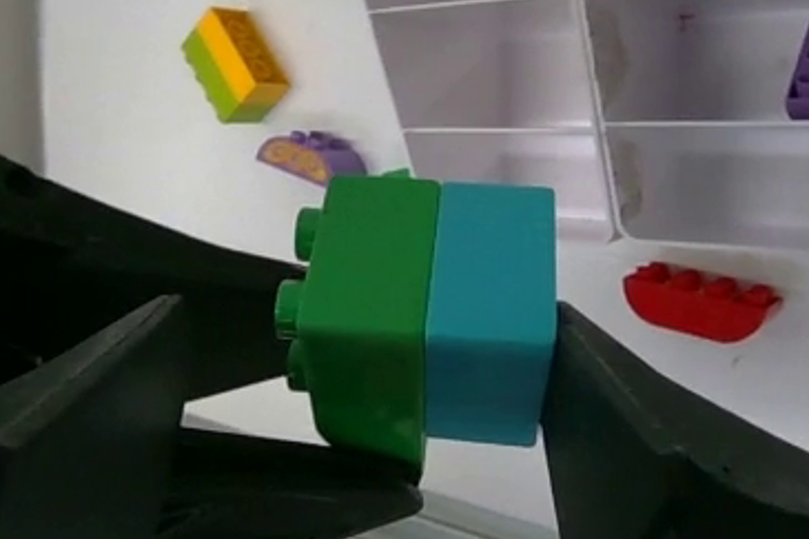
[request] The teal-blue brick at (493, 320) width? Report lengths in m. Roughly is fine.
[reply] 0.02 m
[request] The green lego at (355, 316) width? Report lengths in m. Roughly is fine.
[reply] 0.02 m
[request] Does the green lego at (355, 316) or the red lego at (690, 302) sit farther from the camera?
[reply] The red lego
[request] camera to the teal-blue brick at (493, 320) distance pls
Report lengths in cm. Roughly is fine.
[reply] 13 cm
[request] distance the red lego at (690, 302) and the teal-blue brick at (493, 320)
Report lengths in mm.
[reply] 275 mm
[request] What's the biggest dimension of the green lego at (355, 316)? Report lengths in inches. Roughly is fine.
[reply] 2 in
